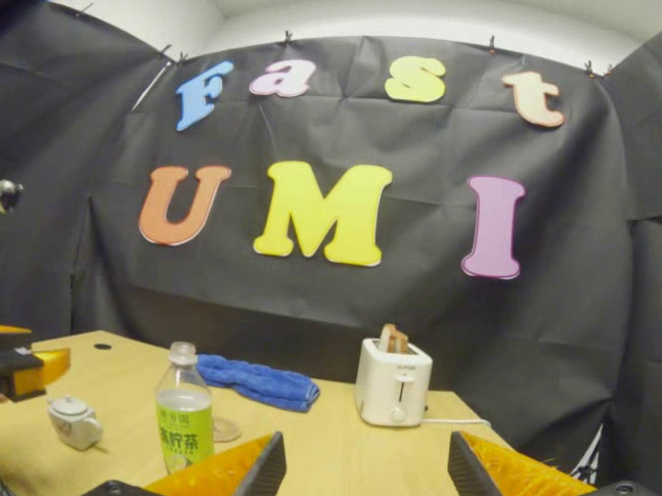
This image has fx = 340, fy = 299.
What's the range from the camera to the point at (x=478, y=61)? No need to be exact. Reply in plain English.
Approximately 947 mm.
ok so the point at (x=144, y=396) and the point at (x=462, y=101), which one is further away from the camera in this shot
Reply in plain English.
The more distant is the point at (x=462, y=101).
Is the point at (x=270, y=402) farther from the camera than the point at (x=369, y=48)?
nope
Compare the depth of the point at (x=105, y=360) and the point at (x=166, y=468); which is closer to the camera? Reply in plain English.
It's the point at (x=166, y=468).
